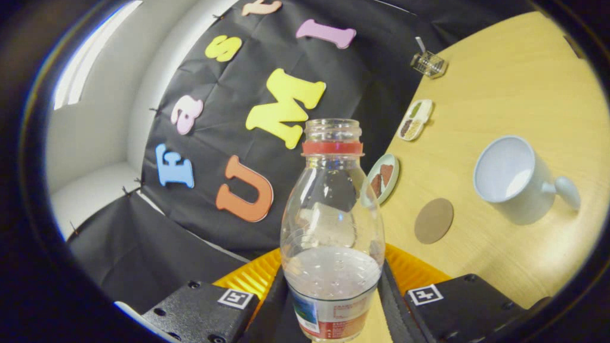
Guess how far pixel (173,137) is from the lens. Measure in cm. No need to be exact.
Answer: It's 100 cm away.
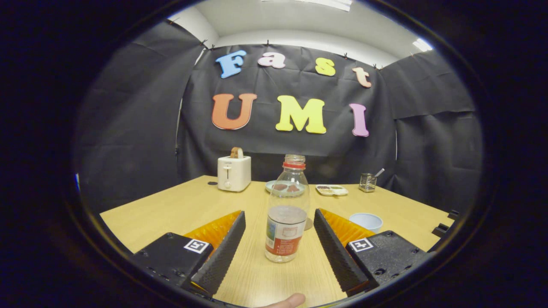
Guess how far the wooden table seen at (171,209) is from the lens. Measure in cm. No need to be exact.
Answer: It's 31 cm away.
